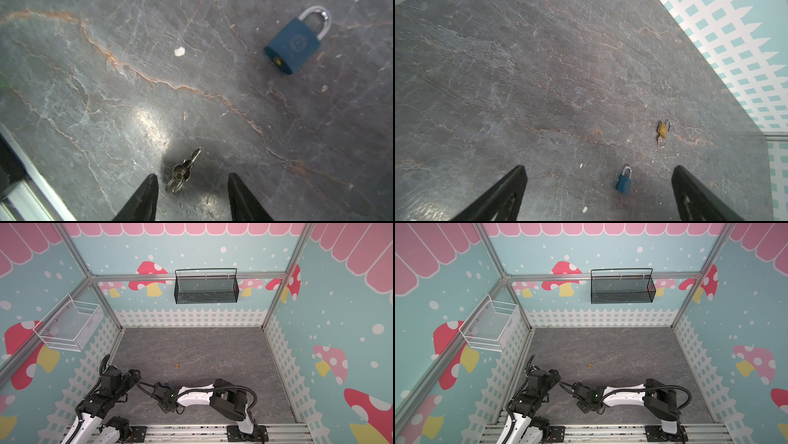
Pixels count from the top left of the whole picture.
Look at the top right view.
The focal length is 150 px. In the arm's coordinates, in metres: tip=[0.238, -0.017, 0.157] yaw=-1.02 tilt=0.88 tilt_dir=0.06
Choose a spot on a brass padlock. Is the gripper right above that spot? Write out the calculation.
Brass padlock: at (662, 130)
Going straight down, the gripper lands at: (546, 153)
Gap right in the image ≈ 0.253 m
Gap up in the image ≈ 0.034 m
Image right, in the arm's axes = (cos(yaw), sin(yaw)) = (cos(-1.02), sin(-1.02)) = (0.523, -0.852)
Image up, in the arm's axes = (-sin(yaw), cos(yaw)) = (0.852, 0.523)
Move = gap right × image right + gap up × image up = 0.253 × (0.523, -0.852) + 0.034 × (0.852, 0.523) = (0.161, -0.198) m
Goal = tip + move = (0.238, -0.017) + (0.161, -0.198) = (0.399, -0.215) m
Length of the move = √(0.161² + (-0.198)²) = 0.255 m
Lined up (within 0.02 m)? 0.255 ≥ 0.02, so no
